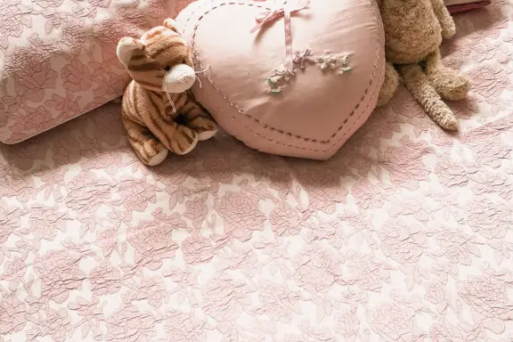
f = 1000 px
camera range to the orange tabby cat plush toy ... 1.4 metres
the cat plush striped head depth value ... 1.3 metres
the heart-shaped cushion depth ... 1.4 metres
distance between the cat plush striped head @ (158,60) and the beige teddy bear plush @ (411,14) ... 0.4 metres
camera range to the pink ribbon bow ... 1.4 metres
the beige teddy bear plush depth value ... 1.5 metres
